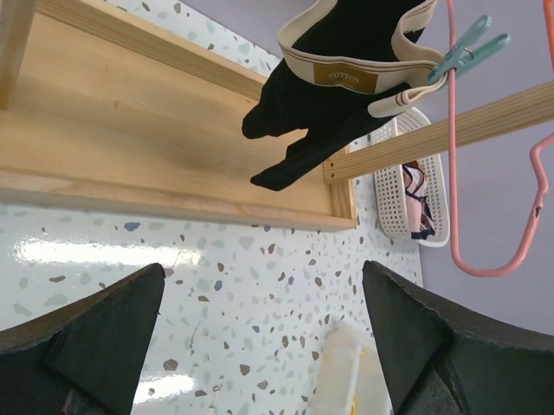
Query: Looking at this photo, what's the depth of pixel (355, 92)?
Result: 28.6 centimetres
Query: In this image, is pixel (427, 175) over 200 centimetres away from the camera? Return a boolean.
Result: False
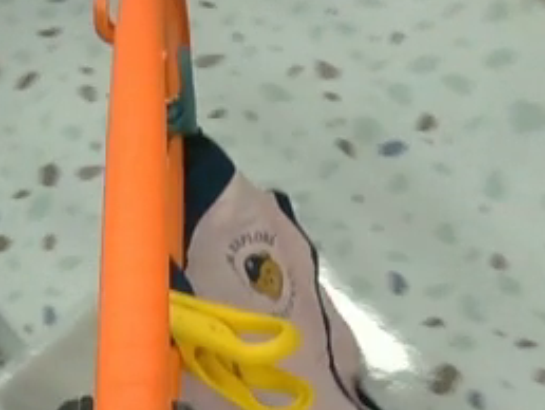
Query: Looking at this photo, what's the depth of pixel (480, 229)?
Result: 51.9 centimetres
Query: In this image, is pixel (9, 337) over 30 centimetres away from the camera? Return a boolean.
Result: True
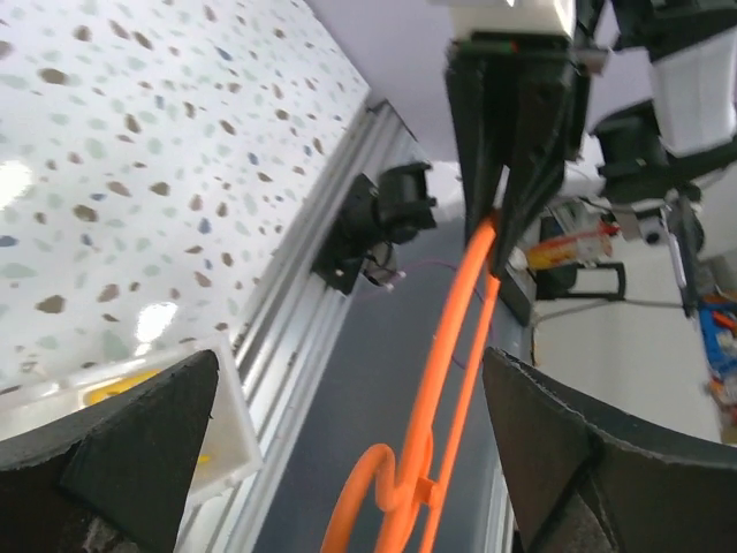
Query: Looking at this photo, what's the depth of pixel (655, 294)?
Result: 253.0 centimetres
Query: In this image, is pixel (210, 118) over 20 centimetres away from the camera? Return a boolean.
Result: True
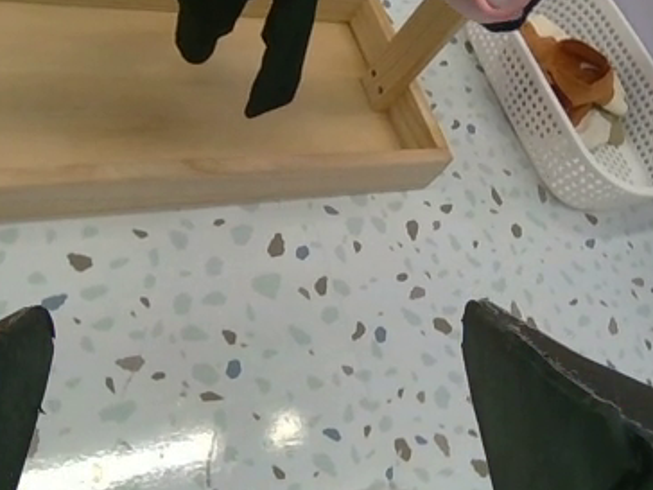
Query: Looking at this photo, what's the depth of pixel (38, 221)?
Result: 53.4 centimetres
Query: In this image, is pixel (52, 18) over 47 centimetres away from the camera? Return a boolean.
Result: True
